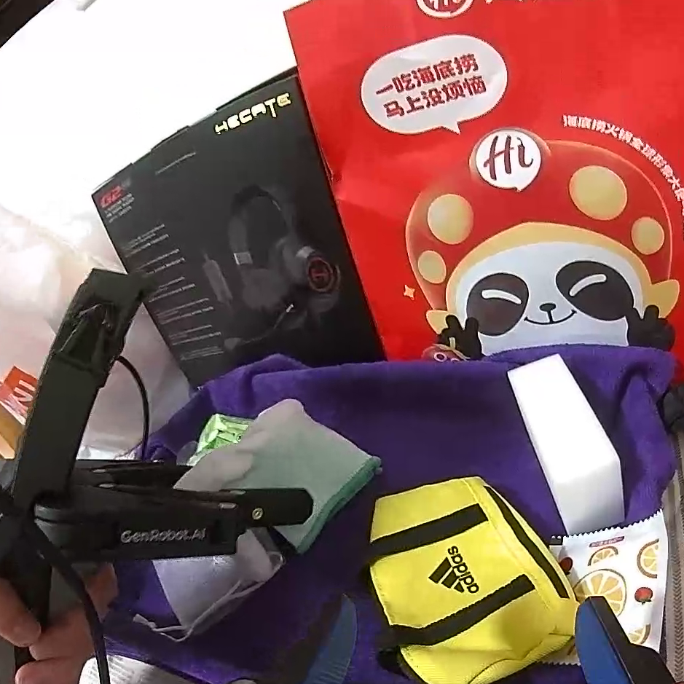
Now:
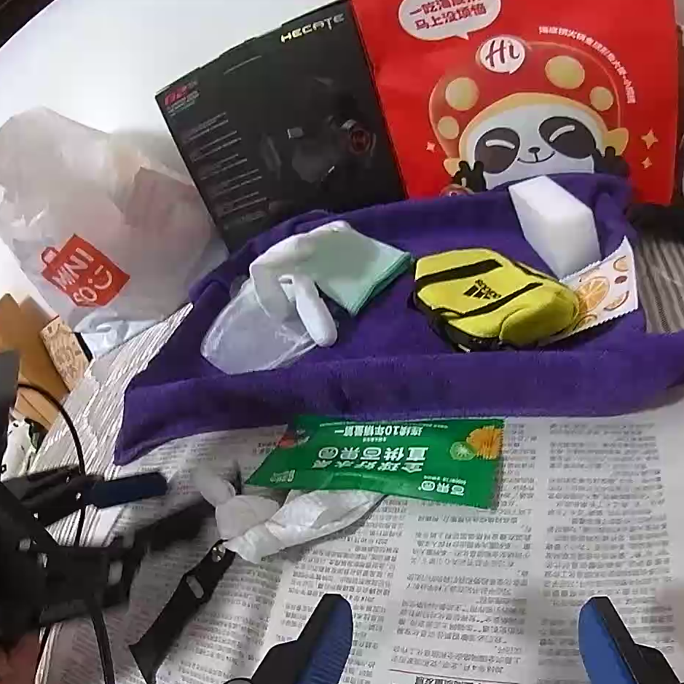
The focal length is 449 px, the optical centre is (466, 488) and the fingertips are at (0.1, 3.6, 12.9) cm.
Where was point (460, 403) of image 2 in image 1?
out of view
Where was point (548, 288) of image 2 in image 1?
[541, 597]
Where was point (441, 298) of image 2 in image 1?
[399, 587]
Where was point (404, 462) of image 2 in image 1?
out of view
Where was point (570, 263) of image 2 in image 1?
[583, 518]
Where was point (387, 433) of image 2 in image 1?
out of view
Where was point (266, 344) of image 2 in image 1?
[206, 571]
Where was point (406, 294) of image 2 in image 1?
[362, 550]
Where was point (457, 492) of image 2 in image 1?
out of view
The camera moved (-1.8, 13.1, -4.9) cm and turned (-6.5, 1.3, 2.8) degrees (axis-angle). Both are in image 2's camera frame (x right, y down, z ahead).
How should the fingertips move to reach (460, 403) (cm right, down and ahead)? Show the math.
In image 1: out of view, so can't triangulate
Estimated depth ≈ 21.7 cm
Right of the camera = (x - centre x) * depth / focal length = (460 - 466) * 21.7 / 449 = -0.3 cm
Down from the camera = (y - centre y) * depth / focal length = (403 - 488) * 21.7 / 449 = -4.1 cm
From the fingertips = (right, down, depth) - fingertips = (-0.3, -4.1, 21.7) - (0.1, 3.6, 12.9) = (-0.4, -7.7, 8.8) cm
Between the fingers? no
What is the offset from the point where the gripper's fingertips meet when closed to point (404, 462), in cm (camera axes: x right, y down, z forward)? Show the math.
In image 1: out of view, so can't triangulate
Estimated depth ≈ 21.0 cm
Right of the camera = (x - centre x) * depth / focal length = (404 - 466) * 21.0 / 449 = -2.9 cm
Down from the camera = (y - centre y) * depth / focal length = (462 - 488) * 21.0 / 449 = -1.2 cm
From the fingertips = (right, down, depth) - fingertips = (-2.9, -1.2, 21.0) - (0.1, 3.6, 12.9) = (-3.0, -4.8, 8.1) cm
Between the fingers? no
